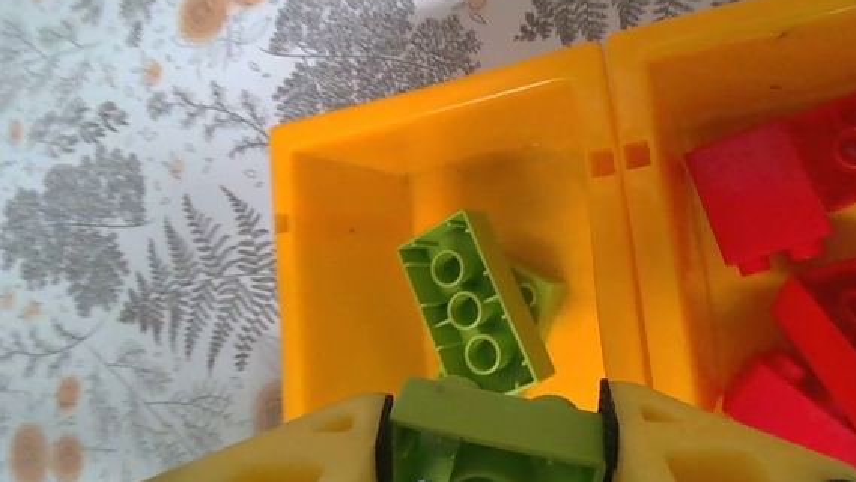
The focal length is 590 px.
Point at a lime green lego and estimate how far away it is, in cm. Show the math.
Position in the image: (479, 323)
Edges: (427, 328), (520, 289)
Apparent span = √((520 − 427)² + (328 − 289)²) = 101 px
Real span ≈ 3.6 cm
Depth = focal length × real span / apparent span = 590 × 3.6 / 101 = 21.0 cm
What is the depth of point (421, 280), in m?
0.216
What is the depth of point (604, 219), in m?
0.156
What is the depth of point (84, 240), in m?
0.372
